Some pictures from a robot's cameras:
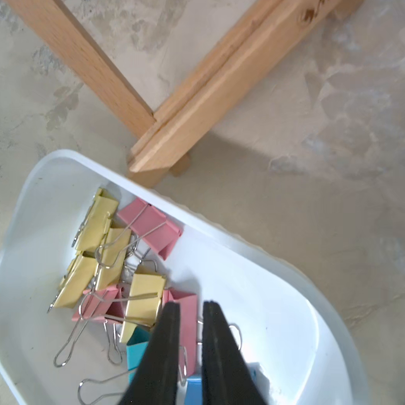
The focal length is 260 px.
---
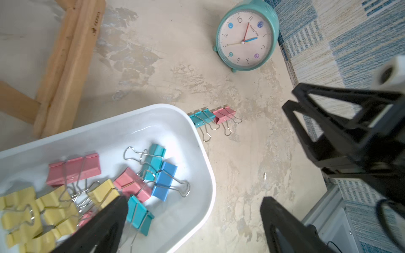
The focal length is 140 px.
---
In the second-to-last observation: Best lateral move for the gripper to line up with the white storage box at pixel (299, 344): right.
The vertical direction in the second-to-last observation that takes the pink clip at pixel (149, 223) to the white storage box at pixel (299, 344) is down.
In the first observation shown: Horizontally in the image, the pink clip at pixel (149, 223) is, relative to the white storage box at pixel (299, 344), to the left.
